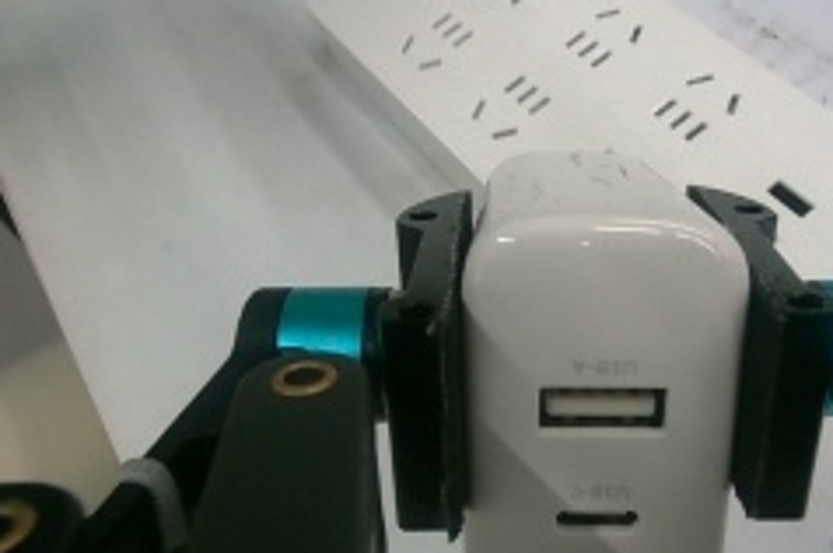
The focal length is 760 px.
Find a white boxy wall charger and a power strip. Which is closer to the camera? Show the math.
White boxy wall charger: pixel (607, 271), depth ≈ 8.9 cm
Power strip: pixel (519, 54), depth ≈ 24.3 cm
Depths: 8.9 < 24.3
Answer: white boxy wall charger
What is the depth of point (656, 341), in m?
0.091
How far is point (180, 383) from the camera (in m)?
0.250
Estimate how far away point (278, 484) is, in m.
0.062
